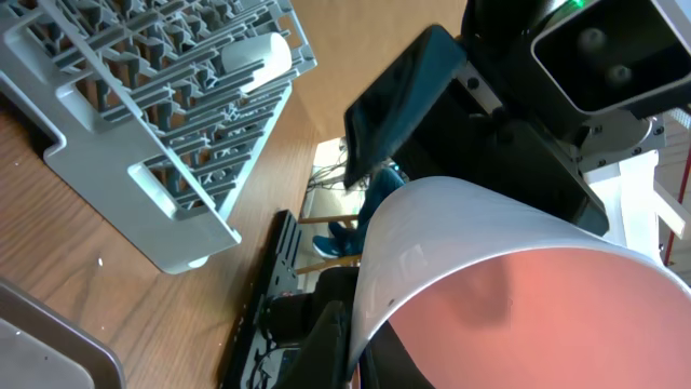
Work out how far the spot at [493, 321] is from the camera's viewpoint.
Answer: About 5.0 in
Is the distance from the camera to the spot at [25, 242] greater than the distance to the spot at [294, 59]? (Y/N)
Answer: N
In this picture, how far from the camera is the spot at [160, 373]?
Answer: About 13.1 in
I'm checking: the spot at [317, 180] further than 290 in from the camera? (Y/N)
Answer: N
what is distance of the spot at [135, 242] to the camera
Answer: About 13.2 in
